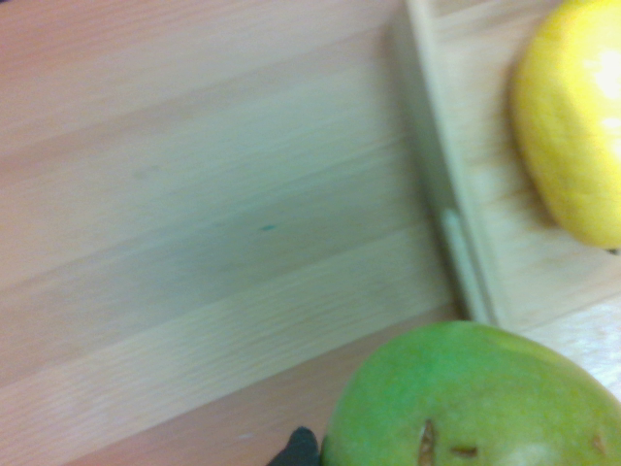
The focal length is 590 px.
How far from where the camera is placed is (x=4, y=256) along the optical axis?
0.28 meters

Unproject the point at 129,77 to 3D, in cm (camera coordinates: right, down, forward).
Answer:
(-8.8, -7.3, 28.6)

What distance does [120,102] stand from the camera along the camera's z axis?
11.23 inches

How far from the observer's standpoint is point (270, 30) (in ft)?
0.97

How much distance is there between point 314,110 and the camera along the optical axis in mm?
298

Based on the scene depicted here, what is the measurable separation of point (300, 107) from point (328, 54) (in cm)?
3.1

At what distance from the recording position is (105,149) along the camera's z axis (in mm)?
284

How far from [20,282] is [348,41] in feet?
0.65

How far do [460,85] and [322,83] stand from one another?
2.82 inches

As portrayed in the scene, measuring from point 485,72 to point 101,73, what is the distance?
19.3cm

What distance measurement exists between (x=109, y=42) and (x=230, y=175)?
8.6cm

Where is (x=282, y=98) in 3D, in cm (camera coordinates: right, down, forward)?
(-1.5, -6.5, 29.6)

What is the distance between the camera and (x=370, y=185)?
0.986 feet

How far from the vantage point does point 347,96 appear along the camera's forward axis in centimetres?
30.0

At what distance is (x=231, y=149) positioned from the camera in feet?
0.96

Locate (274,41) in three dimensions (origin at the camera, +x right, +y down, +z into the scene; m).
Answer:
(-0.019, -0.093, 0.296)

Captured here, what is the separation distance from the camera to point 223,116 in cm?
29.1

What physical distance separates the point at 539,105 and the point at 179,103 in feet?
0.57
